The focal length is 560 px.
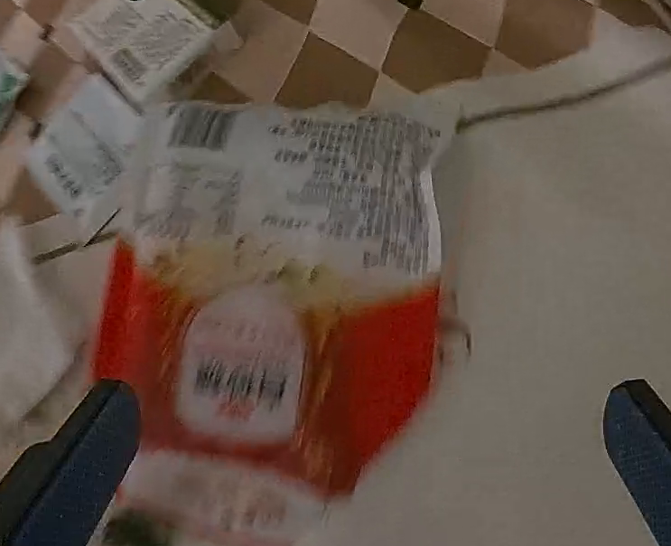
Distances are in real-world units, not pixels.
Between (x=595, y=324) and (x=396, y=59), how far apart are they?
0.530ft

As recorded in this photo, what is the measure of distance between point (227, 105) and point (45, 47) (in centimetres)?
18.1

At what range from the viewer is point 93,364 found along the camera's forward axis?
0.831 feet

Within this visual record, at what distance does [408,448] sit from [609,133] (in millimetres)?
164

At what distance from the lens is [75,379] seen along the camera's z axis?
259 mm

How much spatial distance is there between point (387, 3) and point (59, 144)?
0.701ft

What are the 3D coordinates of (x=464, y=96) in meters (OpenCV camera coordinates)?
(0.062, -0.084, 0.253)

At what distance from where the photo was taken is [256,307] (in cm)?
24.2

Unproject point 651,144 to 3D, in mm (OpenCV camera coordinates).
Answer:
(142, -56, 217)

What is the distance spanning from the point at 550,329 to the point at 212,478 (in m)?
0.16

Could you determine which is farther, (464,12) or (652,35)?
(464,12)

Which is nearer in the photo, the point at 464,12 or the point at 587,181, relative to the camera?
the point at 587,181

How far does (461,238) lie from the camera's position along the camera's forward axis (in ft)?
0.77

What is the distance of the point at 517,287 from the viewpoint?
8.79 inches

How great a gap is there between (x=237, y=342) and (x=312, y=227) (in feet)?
0.20

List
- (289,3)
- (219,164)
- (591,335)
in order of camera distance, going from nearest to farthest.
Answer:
(591,335)
(219,164)
(289,3)

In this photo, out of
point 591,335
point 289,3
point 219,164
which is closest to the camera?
point 591,335

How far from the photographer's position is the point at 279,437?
0.23 metres

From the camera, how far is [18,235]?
0.29 metres

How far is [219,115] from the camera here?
265 mm

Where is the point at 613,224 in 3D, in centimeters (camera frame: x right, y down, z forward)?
(11.8, -1.9, 21.6)

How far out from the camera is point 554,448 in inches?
8.08

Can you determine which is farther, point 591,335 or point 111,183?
point 111,183
